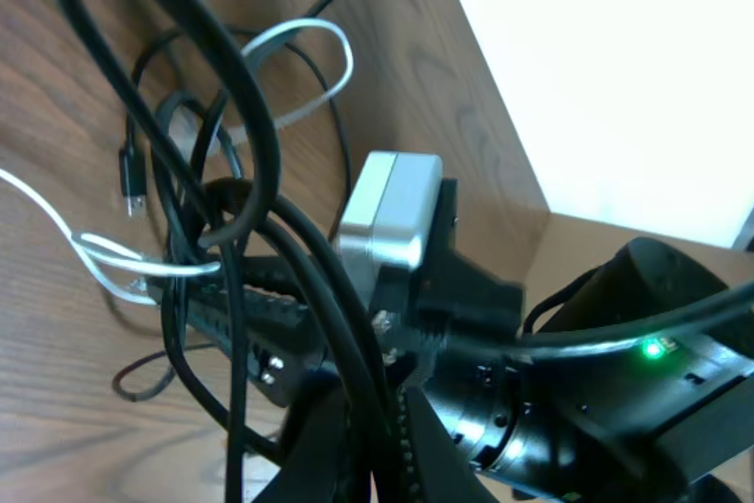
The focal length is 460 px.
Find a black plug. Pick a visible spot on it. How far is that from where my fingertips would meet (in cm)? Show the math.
Where the fingertips would meet: at (372, 413), depth ≈ 9.5 cm
Black plug: at (133, 179), depth ≈ 29.3 cm
Ahead = object depth - fingertip depth = 29.3 - 9.5 = 19.8 cm
Right of the fingertips ≈ -15.7 cm
Down from the fingertips ≈ -8.1 cm
Distance = √(ahead² + right² + down²) = √(19.8² + (-15.7)² + (-8.1)²) = 26.5 cm
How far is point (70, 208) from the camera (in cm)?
27.2
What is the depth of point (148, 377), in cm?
34.6
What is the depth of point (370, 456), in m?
0.079
